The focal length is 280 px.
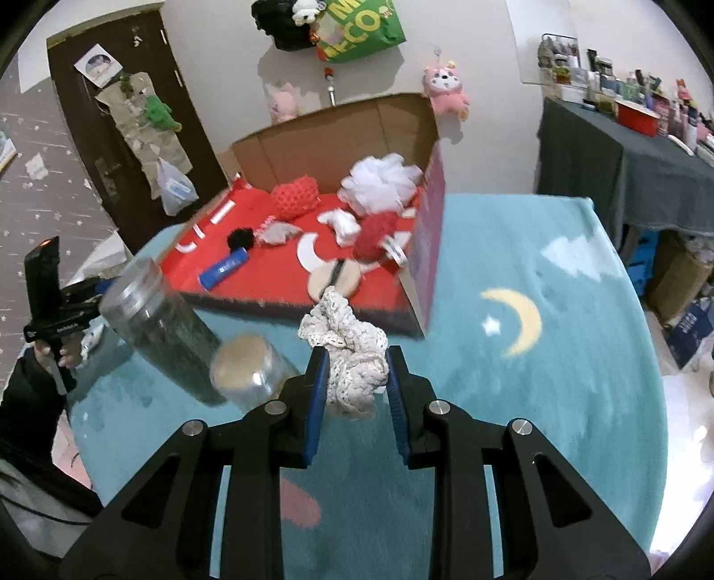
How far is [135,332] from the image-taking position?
13.5 cm

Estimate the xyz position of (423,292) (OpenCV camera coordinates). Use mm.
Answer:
(49, 5, 191)

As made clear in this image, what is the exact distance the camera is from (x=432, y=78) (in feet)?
2.62

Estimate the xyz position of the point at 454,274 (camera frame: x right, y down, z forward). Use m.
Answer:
(0.090, -0.009, 0.237)

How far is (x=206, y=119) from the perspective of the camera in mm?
1298

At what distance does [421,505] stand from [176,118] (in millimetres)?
1848

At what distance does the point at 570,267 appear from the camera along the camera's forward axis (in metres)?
0.20

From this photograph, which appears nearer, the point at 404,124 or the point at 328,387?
the point at 328,387

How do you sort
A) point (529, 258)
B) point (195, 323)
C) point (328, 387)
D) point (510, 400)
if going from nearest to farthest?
point (328, 387)
point (510, 400)
point (195, 323)
point (529, 258)

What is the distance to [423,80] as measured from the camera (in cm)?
85.4

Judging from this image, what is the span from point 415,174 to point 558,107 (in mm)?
820

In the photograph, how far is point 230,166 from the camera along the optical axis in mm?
423

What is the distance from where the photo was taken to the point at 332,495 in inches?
5.12

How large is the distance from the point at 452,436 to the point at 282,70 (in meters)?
1.45

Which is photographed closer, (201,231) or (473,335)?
(473,335)

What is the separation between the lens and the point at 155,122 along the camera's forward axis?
0.97 meters

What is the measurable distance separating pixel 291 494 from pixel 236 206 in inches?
17.07

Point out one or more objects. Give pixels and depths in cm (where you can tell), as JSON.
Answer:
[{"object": "cream lace scrunchie", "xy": [345, 348]}, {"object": "shorter cork-lidded jar", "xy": [249, 370], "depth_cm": 12.3}]
